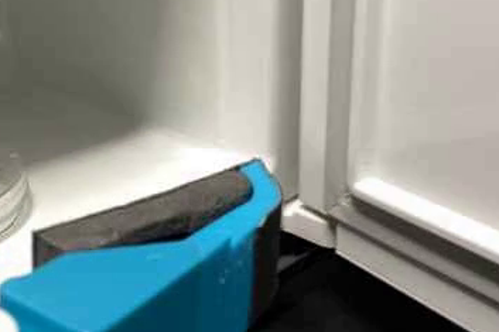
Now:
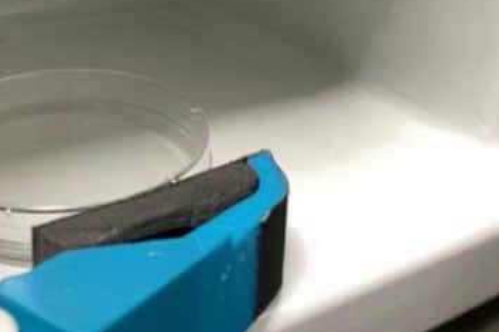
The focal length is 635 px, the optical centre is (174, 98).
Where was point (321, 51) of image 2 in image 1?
[119, 106]
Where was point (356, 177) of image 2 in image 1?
[138, 186]
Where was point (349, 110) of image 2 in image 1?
[139, 145]
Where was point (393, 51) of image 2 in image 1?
[162, 97]
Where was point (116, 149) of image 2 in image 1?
out of view
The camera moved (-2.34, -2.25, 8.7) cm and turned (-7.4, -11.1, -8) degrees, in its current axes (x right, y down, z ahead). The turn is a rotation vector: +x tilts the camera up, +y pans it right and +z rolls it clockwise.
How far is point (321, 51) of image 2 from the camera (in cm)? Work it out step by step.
In image 1: (119, 106)
Lens distortion: small
Corrected for the turn = (119, 106) rotated by (7.4, 11.1, 8) degrees = (247, 24)
Disparity in x = 247 - 321 = -74 px
Pixels from centre = 247 - 174 = 73 px
Depth = (focal length * move right - pixels from centre * move ahead) / disparity = (635 * (-2.34) - 73 * 8.7) / (-74) = (-1485.9 - 635.1) / (-74) = -2121 / (-74) = 28.7 cm
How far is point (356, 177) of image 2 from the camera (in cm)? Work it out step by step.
In image 1: (138, 186)
Lens distortion: small
Corrected for the turn = (138, 186) rotated by (7.4, 11.1, 8) degrees = (255, 107)
Disparity in x = 255 - 356 = -101 px
Pixels from centre = 255 - 174 = 81 px
Depth = (focal length * move right - pixels from centre * move ahead) / disparity = (635 * (-2.34) - 81 * 8.7) / (-101) = (-1485.9 - 704.7) / (-101) = -2190.6 / (-101) = 21.7 cm
